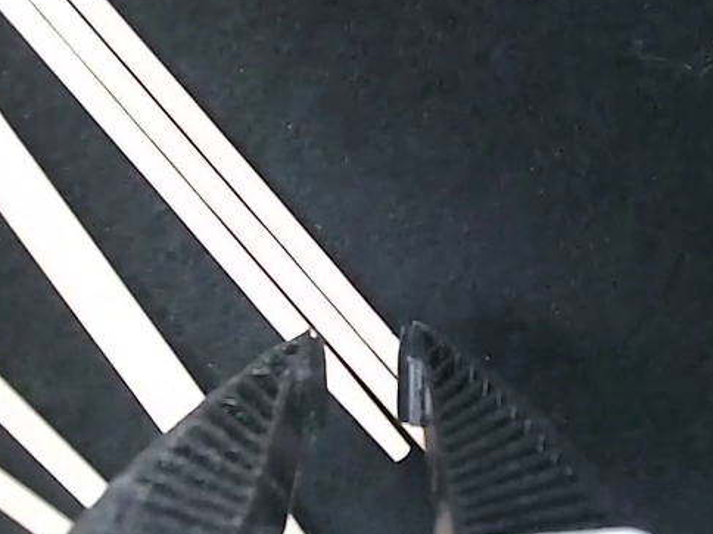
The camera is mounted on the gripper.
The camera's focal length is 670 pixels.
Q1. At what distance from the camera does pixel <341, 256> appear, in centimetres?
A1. Around 14.7 centimetres

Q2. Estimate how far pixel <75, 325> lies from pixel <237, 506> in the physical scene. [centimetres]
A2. Around 7.4 centimetres

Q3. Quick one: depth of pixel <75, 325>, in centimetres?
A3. Around 14.5 centimetres

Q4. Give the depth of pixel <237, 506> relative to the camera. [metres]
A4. Around 0.089 metres

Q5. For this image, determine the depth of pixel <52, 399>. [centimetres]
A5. Around 14.6 centimetres

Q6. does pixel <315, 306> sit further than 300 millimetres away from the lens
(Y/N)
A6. N

